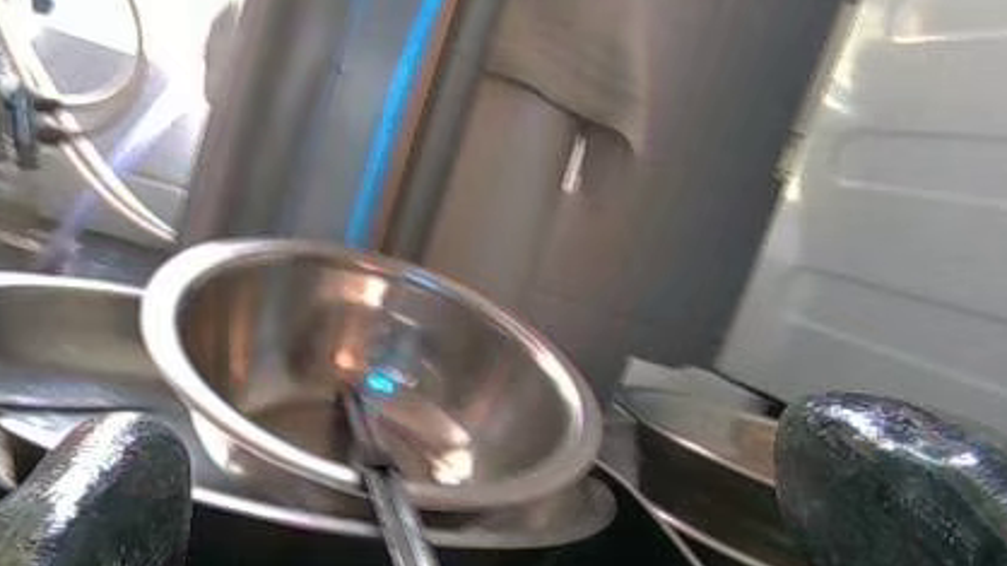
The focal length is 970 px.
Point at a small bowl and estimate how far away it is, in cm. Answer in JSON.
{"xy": [256, 323], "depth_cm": 28.3}
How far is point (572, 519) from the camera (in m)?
0.237
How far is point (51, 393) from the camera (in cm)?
27.6
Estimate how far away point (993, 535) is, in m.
0.069
